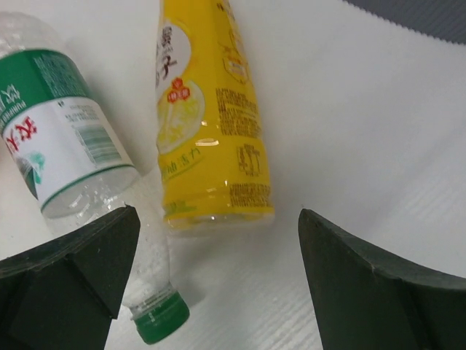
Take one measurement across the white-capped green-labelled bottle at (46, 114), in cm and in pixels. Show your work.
Physical span: about 5.9 cm
Edge pixels: (3, 138), (90, 91)
Span in pixels = sqrt((90 - 3)^2 + (138 - 91)^2) = 99 px
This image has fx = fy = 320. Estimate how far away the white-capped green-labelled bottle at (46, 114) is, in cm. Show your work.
Distance from the camera = focal length * physical span / span in pixels = 320 * 5.9 / 99 = 19.1 cm
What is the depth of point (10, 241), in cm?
23.2
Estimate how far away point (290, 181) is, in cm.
23.5
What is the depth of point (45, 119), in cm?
18.1
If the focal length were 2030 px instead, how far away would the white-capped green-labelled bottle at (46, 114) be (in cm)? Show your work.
Distance from the camera = focal length * physical span / span in pixels = 2030 * 5.9 / 99 = 121.0 cm
